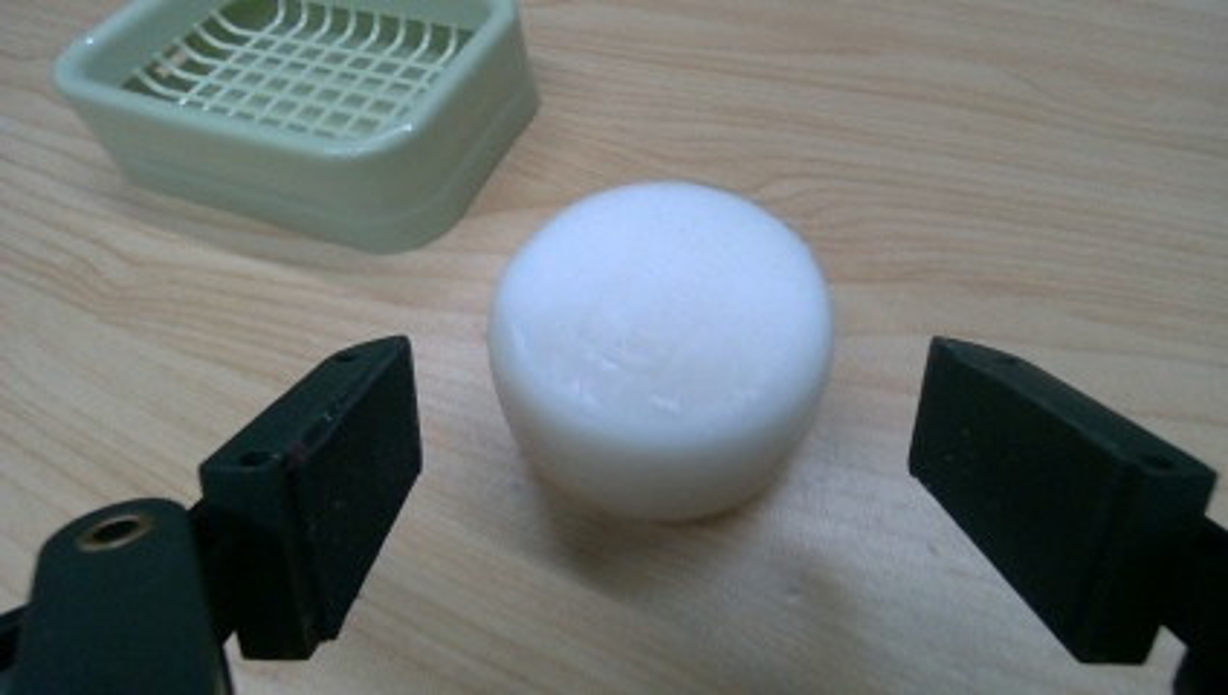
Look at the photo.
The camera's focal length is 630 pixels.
### Which of the green slatted soap dish @ (325, 117) or the round white soap bar @ (658, 337) is the shorter distance from the camera?
the round white soap bar

### would the round white soap bar @ (658, 337) be more than 30 mm across
(yes/no)
yes

### How far would I have to move to get from the green slatted soap dish @ (325, 117) to the round white soap bar @ (658, 337) in a straight line? No need to be exact.
about 136 mm

